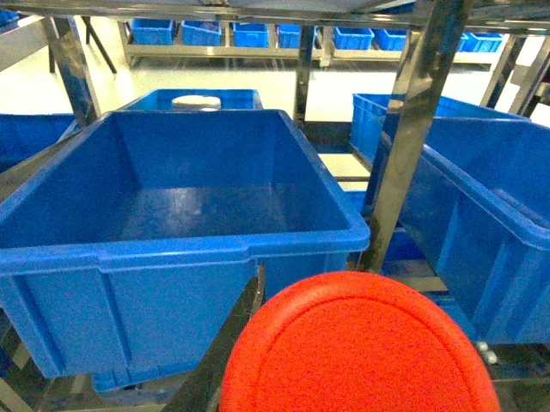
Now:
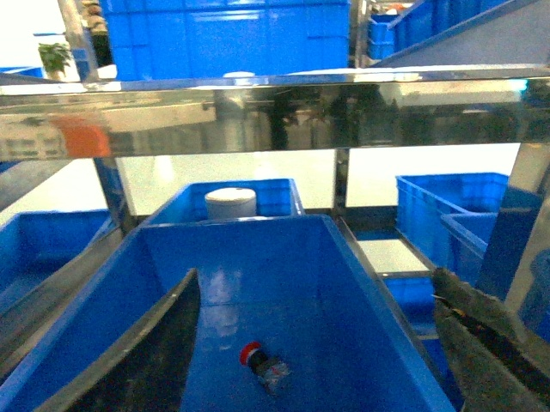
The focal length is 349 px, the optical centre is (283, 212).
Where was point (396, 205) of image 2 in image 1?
[351, 121]
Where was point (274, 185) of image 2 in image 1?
[239, 96]
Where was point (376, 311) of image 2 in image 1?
[312, 161]
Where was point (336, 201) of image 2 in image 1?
[296, 116]
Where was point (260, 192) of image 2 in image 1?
[225, 101]
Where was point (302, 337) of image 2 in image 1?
[257, 210]
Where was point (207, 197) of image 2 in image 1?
[174, 101]
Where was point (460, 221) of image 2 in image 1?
hidden
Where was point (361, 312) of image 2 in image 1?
[302, 171]
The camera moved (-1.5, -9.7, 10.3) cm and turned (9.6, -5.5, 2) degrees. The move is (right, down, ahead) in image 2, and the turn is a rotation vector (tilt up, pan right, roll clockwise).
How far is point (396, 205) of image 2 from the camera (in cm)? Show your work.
In image 1: (351, 121)
Lens distortion: small
Corrected for the turn = (351, 121) rotated by (-9.6, 5.5, -2) degrees = (382, 177)
Disparity in y = 177 - 205 = -28 px
Pixels from centre = 177 - 212 = -35 px
Depth = (focal length * move down - pixels from centre * move ahead) / disparity = (349 * (-9.7) - (-35) * 10.3) / (-28) = (-3385.3 - (-360.5)) / (-28) = -3024.8 / (-28) = 108.0 cm
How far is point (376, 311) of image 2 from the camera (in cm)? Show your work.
In image 1: (312, 161)
Lens distortion: small
Corrected for the turn = (312, 161) rotated by (-9.6, 5.5, -2) degrees = (345, 218)
Disparity in y = 218 - 311 = -93 px
Pixels from centre = 218 - 212 = 6 px
Depth = (focal length * move down - pixels from centre * move ahead) / disparity = (349 * (-9.7) - 6 * 10.3) / (-93) = (-3385.3 - 61.8) / (-93) = -3447.1 / (-93) = 37.1 cm
